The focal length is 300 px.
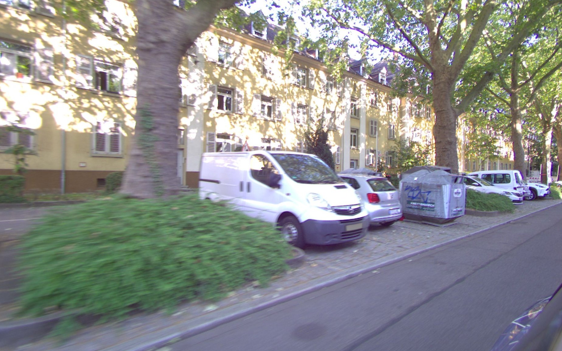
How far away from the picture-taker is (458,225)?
356 inches

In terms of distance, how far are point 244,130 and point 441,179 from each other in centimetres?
1378

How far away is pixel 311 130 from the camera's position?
21499 millimetres

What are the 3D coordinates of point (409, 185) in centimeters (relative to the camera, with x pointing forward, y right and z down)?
(957, 405, 31)

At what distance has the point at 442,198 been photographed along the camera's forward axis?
884cm

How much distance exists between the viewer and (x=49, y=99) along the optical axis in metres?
13.5

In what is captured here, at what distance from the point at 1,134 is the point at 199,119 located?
29.0 feet

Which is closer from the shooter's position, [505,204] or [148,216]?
[148,216]

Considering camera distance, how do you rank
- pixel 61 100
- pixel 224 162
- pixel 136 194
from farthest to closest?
pixel 61 100, pixel 224 162, pixel 136 194

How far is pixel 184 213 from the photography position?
15.4 ft

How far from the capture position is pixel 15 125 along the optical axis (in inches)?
501

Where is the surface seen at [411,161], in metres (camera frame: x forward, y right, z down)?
(29.31, 12.53, -1.32)

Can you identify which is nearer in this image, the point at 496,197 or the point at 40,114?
the point at 496,197

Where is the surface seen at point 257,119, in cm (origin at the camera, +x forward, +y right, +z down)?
(2099, -164, -376)

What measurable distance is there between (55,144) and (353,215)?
46.5ft

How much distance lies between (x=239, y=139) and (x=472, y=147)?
37354mm

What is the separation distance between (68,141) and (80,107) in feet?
5.37

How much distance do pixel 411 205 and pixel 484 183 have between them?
8.01 metres

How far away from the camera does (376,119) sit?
100 ft

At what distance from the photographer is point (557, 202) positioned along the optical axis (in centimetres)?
1663

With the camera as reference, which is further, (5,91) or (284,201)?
(5,91)

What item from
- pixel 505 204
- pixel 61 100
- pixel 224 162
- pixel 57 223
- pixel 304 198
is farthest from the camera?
pixel 61 100

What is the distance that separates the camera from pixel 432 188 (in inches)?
384
